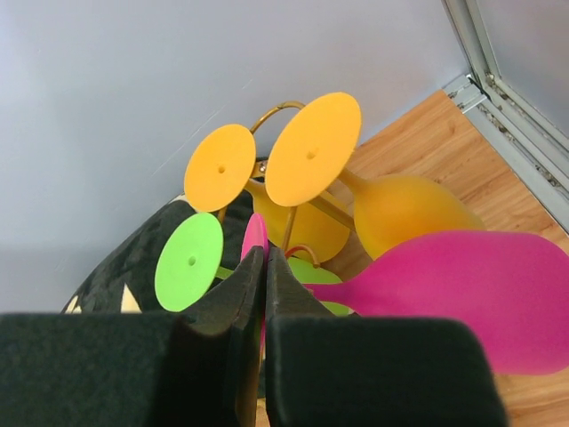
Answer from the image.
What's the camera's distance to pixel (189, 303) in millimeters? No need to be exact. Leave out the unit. 230
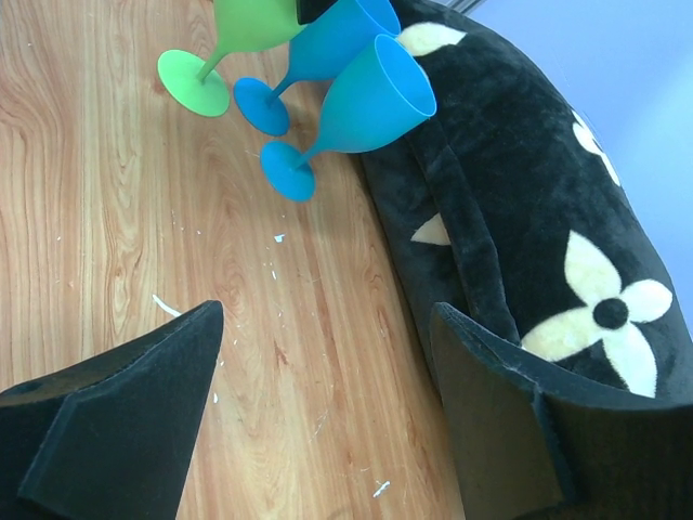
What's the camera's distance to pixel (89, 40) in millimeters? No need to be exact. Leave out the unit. 345
